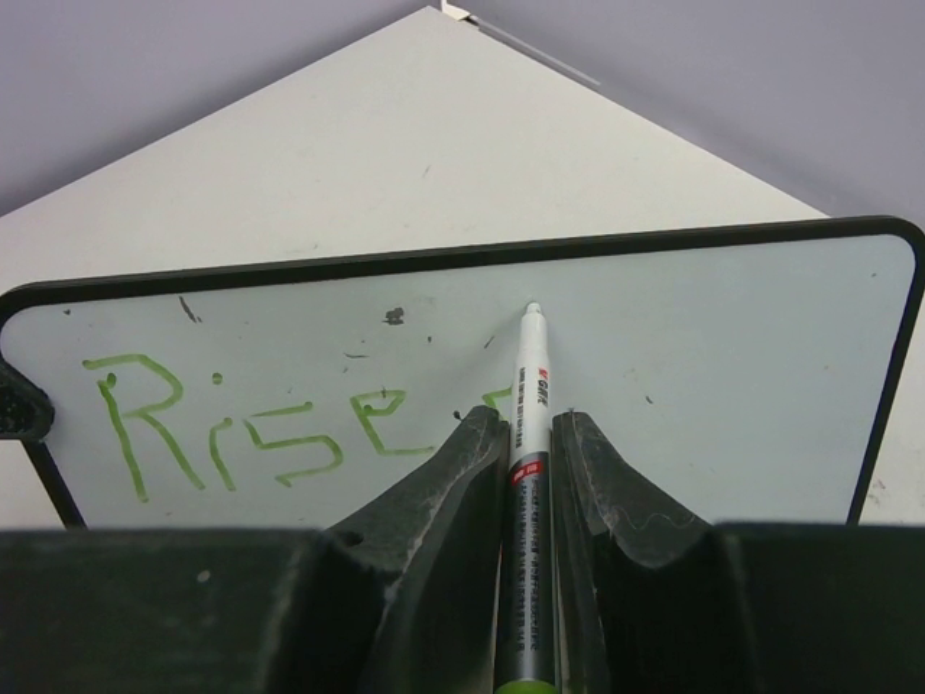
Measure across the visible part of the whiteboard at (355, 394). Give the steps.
Real size ≈ 28.0 cm
Endpoints: (55, 410), (900, 367)
Size in pixels = √((900 − 55)² + (410 − 367)²) = 846 px
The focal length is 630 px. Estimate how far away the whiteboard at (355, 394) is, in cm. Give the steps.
Depth = focal length × real size ÷ size in pixels = 630 × 28.0 ÷ 846 = 20.9 cm
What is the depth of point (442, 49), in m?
0.628
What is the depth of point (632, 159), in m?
0.545
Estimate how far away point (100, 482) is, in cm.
20.0
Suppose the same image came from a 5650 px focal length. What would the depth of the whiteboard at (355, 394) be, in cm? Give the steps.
Depth = focal length × real size ÷ size in pixels = 5650 × 28.0 ÷ 846 = 187.0 cm
